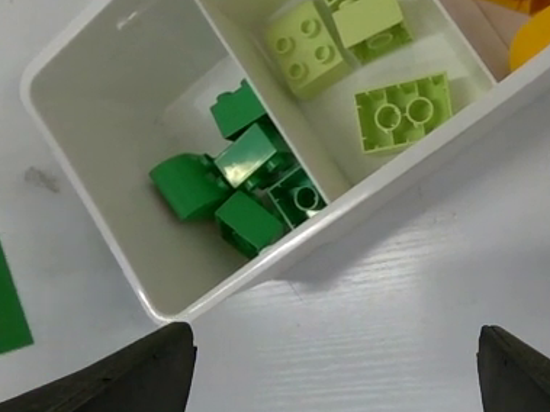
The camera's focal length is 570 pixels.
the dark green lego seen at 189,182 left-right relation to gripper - left
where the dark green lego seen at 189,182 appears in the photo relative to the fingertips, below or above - above
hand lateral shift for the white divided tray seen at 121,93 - 12.2 centimeters left
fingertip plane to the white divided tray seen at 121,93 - 18.4 centimeters
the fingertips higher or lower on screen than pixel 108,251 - lower
